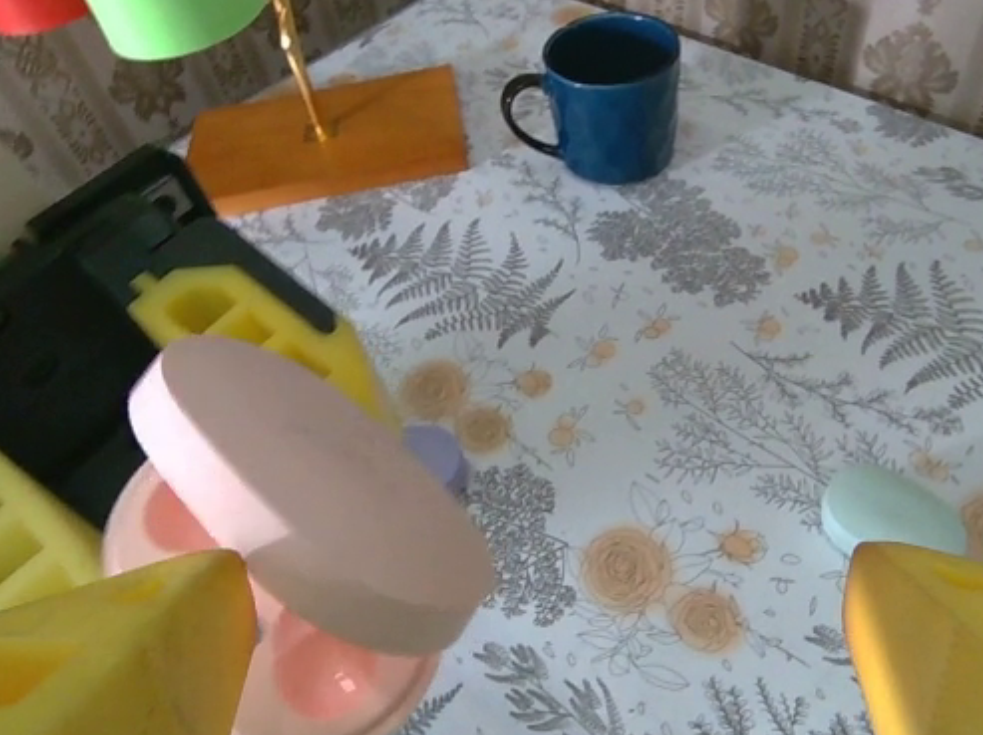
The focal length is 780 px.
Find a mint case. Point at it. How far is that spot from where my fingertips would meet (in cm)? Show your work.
Where the fingertips would meet: at (550, 586), depth ≈ 9.3 cm
Mint case: at (892, 510), depth ≈ 33.7 cm
Forward = object depth - fingertip depth = 33.7 - 9.3 = 24.4 cm
Right of the fingertips ≈ 15.2 cm
Down from the fingertips ≈ 6.1 cm
Distance = √(forward² + right² + down²) = √(24.4² + 15.2² + 6.1²) = 29.4 cm
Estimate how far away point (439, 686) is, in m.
0.333
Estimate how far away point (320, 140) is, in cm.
58.7
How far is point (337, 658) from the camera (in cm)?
11.0
